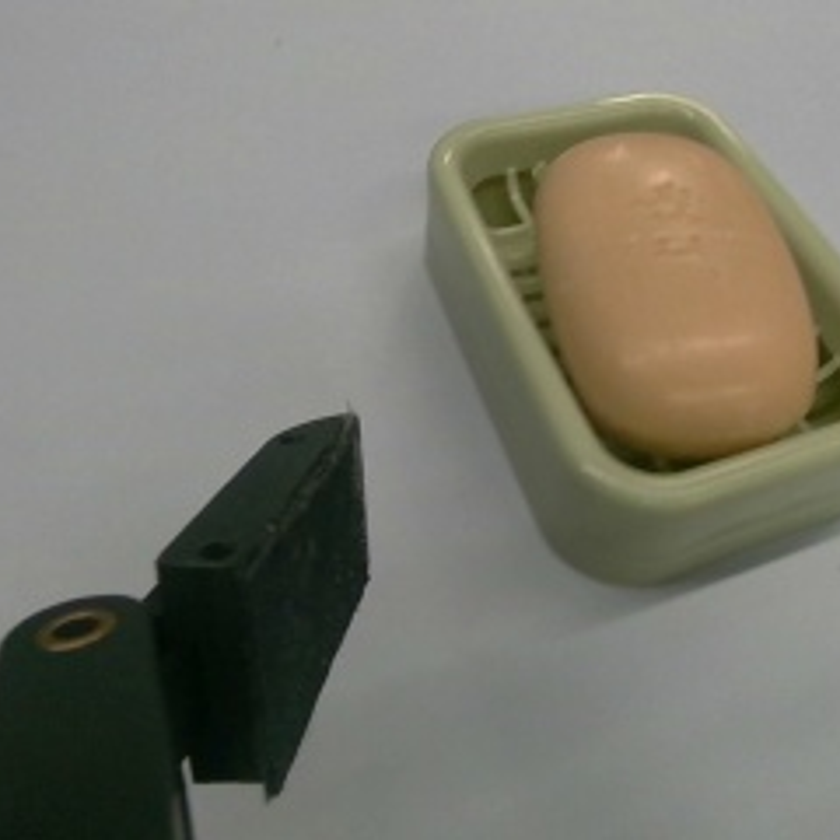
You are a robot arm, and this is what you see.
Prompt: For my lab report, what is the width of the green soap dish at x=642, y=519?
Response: about 89 mm

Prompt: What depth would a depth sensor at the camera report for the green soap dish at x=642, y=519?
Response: about 144 mm

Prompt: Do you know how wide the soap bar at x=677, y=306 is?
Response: about 54 mm

